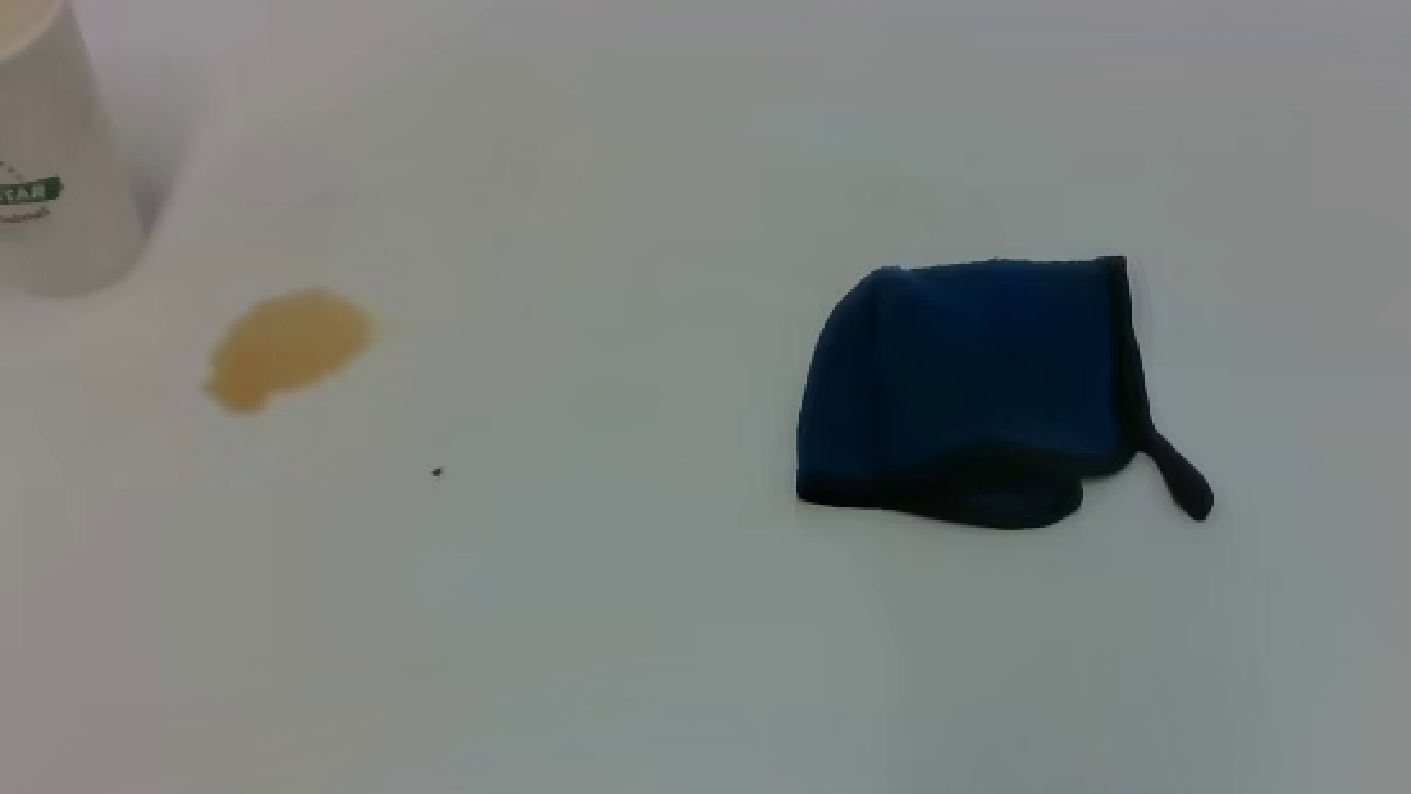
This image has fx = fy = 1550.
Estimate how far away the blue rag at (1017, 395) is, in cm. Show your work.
Physical size ≈ 13.4 cm
Edge pixels: (805, 400), (1146, 392)
Size in pixels = √((1146 - 805)² + (400 - 392)²) = 341 px
Depth = focal length × physical size / size in pixels = 1550 × 13.4 / 341 = 60.9 cm
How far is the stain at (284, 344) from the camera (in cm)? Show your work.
Physical size ≈ 6.7 cm
Edge pixels: (209, 383), (360, 307)
Size in pixels = √((360 - 209)² + (383 - 307)²) = 169 px
Depth = focal length × physical size / size in pixels = 1550 × 6.7 / 169 = 61.4 cm
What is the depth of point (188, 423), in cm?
61.5
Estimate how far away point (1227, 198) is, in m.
0.677
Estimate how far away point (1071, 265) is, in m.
0.647
